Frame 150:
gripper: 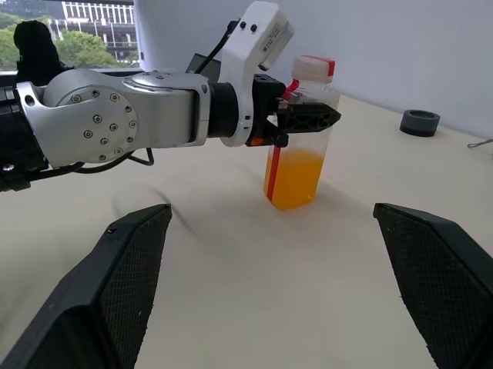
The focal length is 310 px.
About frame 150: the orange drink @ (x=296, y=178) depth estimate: 0.325 m
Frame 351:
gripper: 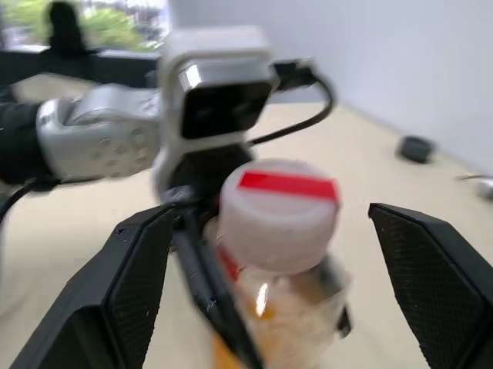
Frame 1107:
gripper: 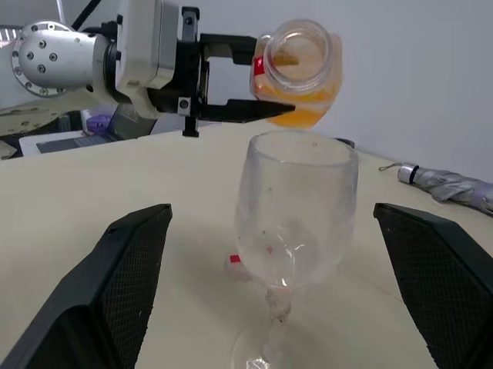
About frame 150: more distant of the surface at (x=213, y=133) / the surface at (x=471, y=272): The surface at (x=213, y=133)
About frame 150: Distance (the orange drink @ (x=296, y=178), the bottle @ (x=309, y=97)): 0.089 m
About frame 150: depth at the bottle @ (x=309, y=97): 0.275 m
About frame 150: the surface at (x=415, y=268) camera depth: 0.080 m
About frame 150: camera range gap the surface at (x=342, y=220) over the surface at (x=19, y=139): 0.127 m
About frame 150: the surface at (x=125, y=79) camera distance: 0.224 m
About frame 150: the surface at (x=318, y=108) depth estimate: 0.283 m
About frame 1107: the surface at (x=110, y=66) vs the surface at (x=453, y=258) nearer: The surface at (x=453, y=258)
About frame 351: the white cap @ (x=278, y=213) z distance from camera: 0.099 m
